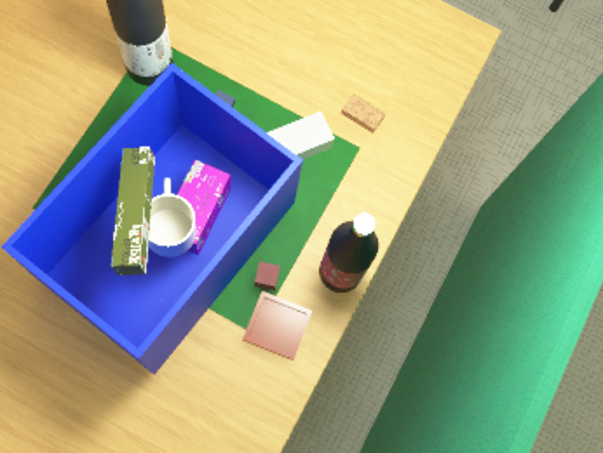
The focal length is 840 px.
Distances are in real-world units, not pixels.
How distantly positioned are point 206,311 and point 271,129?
35.0 cm

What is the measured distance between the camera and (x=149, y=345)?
1.189m

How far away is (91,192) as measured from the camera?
134.9cm

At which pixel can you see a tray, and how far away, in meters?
[277, 326], 1.427 meters

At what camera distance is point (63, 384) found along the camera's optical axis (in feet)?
4.534

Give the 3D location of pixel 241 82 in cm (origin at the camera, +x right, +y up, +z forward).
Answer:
(-11.2, 26.7, 154.9)

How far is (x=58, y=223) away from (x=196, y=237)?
0.219m

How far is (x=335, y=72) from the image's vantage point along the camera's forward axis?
1.567 metres

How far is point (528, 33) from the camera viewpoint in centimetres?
259.3

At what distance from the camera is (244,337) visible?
55.47 inches

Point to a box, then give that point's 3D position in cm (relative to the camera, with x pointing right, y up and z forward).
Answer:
(204, 197), at (-16.1, 4.8, 139.8)

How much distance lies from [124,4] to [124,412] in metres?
0.652

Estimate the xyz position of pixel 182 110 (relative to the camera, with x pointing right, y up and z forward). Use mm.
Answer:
(-207, 201, 1445)

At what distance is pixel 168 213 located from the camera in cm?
138.0

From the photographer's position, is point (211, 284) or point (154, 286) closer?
point (211, 284)

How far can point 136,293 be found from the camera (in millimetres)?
1426

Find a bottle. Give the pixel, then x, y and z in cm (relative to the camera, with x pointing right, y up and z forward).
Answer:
[140,25], at (-25.6, 32.0, 132.2)

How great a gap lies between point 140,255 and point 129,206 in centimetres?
8.4
